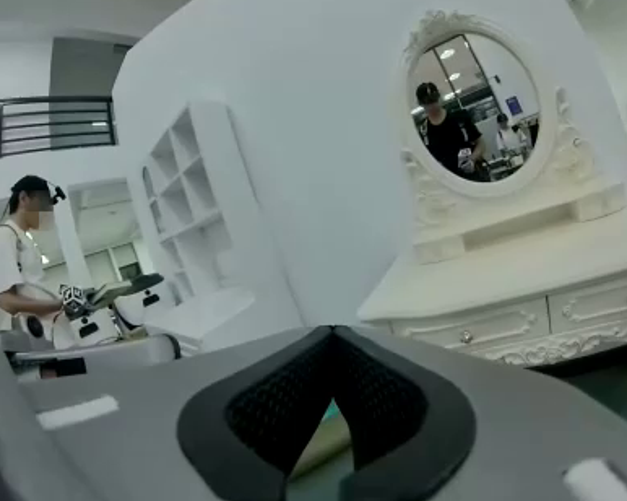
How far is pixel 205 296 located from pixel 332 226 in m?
1.171

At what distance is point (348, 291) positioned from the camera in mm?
1231

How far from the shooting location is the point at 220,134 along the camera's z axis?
48.98 inches

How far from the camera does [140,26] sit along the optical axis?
90.17 inches

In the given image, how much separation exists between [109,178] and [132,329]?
194.2 centimetres

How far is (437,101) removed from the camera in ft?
2.343

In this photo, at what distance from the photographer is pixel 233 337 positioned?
1.184m

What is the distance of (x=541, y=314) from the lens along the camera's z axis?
44.0 centimetres

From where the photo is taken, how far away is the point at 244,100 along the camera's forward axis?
1.193 meters

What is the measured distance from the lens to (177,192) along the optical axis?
161.7cm

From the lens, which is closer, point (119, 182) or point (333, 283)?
point (333, 283)

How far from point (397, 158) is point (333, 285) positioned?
69.8 cm

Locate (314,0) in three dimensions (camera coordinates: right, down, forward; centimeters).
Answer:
(-2.2, -113.4, 78.1)

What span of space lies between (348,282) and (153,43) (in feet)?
8.769

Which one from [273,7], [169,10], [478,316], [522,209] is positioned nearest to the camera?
[478,316]

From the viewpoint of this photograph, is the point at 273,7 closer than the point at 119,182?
Yes

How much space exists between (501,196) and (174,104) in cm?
218.0

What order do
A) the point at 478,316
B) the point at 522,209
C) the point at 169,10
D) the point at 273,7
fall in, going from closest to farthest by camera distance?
the point at 478,316, the point at 522,209, the point at 273,7, the point at 169,10

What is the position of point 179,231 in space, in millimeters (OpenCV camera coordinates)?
(-919, -104, 1599)

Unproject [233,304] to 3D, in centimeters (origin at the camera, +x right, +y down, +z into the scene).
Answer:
(-44.4, 30.8, 136.4)

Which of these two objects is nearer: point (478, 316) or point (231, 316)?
point (478, 316)

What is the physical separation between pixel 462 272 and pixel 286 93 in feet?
3.533

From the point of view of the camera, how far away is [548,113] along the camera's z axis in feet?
1.664
